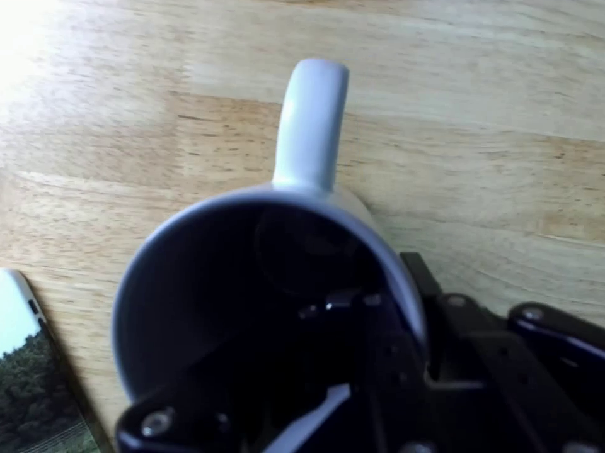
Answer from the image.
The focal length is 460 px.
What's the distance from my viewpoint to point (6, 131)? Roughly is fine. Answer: 250 mm.
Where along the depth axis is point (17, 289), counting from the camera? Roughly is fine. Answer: 252 mm.
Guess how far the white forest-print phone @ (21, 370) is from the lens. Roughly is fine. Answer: 256 mm.
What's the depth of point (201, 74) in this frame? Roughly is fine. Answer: 243 mm.
